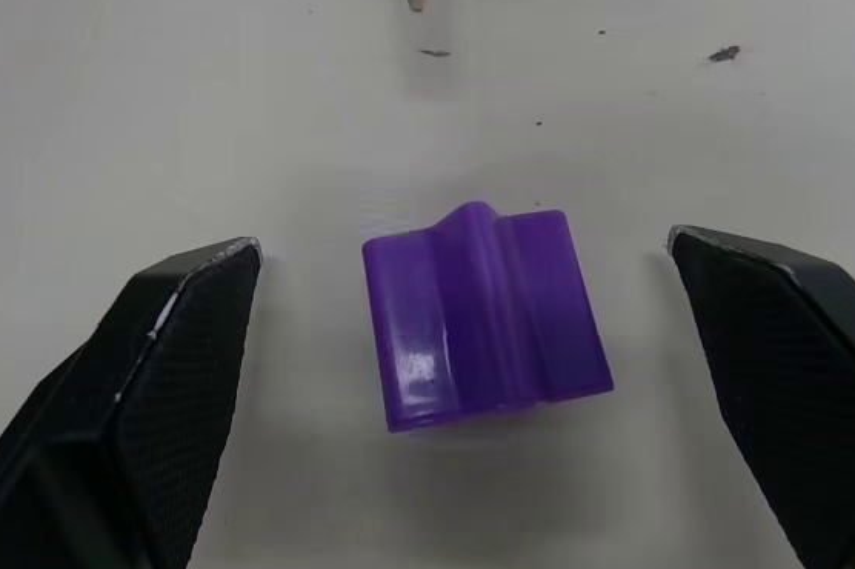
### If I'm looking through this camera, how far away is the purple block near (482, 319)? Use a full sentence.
The distance from the camera to the purple block near (482, 319) is 8.5 centimeters.

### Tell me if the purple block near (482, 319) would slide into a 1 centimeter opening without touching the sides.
No.

